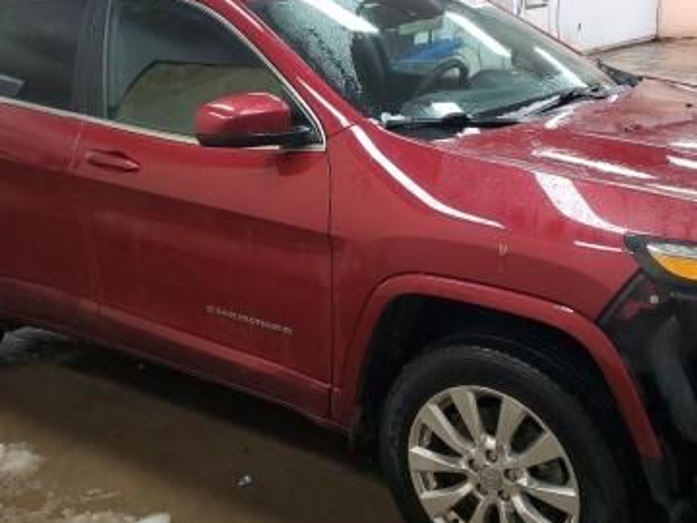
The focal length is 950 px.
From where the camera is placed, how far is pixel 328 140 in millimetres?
2462

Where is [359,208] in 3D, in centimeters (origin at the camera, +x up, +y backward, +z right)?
(13, -237, 3)

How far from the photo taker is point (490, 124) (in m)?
2.59

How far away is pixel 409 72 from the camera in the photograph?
109 inches

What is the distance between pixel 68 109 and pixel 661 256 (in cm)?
199

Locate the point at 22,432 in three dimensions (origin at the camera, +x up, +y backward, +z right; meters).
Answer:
(-0.60, -3.45, -1.14)

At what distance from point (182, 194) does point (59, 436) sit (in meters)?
1.17

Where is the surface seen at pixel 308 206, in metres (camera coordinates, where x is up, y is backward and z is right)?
(0.14, -2.47, -0.10)

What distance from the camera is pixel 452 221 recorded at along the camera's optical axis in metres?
2.20

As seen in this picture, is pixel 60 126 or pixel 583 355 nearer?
pixel 583 355

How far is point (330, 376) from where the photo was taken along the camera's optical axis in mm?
2580

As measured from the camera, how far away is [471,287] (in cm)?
218

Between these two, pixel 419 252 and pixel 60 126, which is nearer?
pixel 419 252

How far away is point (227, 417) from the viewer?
3.46m

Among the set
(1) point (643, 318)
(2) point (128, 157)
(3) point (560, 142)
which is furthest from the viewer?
(2) point (128, 157)

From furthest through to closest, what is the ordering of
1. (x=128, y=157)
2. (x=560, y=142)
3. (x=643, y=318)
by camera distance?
(x=128, y=157)
(x=560, y=142)
(x=643, y=318)

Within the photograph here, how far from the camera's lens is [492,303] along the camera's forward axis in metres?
2.15

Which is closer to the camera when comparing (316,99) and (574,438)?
(574,438)

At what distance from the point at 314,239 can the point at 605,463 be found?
91 cm

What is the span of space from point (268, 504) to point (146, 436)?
0.66 meters

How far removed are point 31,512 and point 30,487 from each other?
0.51ft

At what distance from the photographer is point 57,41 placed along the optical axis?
3.20 m

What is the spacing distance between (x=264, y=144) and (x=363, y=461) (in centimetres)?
117
